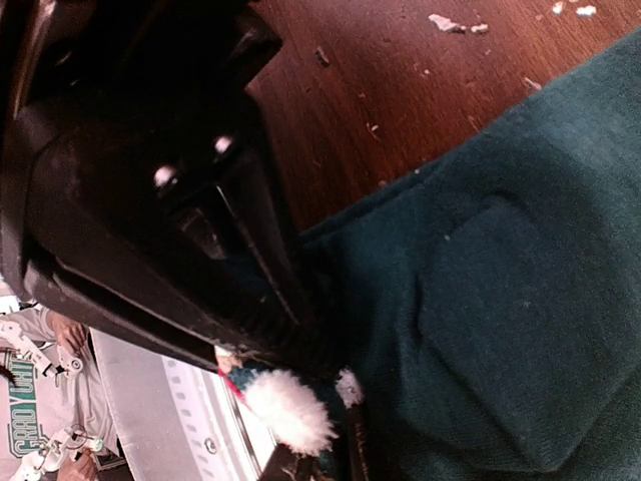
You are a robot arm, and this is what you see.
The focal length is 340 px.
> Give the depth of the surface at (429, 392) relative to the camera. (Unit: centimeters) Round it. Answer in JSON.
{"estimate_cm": 7}
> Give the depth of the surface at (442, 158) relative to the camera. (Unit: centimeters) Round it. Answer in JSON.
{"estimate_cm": 7}
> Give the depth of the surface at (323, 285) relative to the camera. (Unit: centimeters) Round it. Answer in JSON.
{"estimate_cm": 9}
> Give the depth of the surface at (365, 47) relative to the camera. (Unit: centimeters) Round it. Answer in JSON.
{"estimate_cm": 9}
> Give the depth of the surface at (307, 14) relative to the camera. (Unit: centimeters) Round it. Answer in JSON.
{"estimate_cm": 11}
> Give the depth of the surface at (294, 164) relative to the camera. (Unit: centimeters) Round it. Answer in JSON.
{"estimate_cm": 11}
